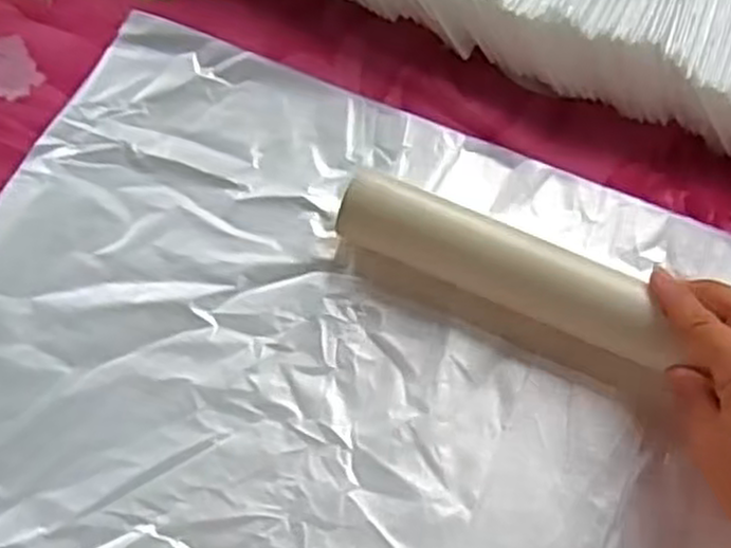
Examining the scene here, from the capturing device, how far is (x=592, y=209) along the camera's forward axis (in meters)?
0.440

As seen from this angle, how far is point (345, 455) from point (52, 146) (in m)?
0.235

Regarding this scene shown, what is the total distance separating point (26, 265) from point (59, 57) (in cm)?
13.8

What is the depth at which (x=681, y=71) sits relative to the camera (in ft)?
1.417

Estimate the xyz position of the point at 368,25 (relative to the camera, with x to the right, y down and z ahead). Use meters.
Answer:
(0.003, -0.153, 0.508)

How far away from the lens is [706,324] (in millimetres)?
350

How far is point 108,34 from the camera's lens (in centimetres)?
49.9

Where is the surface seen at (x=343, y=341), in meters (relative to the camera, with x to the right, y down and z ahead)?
(-0.010, 0.034, 0.414)

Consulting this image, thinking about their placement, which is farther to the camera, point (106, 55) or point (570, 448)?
point (106, 55)

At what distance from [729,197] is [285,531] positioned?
300 mm

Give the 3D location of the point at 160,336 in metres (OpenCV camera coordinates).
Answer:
(-0.101, 0.032, 0.414)

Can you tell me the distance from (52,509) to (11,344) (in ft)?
0.280

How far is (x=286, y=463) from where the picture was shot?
0.387m

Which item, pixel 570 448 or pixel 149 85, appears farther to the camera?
pixel 149 85

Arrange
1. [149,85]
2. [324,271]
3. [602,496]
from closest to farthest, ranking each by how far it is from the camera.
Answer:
[602,496] < [324,271] < [149,85]

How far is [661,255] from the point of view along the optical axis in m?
0.430

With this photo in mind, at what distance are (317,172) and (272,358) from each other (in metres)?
0.108

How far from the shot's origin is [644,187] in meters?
0.450

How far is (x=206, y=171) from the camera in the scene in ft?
1.497

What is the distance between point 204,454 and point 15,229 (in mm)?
159

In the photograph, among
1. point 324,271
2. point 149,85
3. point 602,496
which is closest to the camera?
point 602,496

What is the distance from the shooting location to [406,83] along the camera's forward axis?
1.594 ft
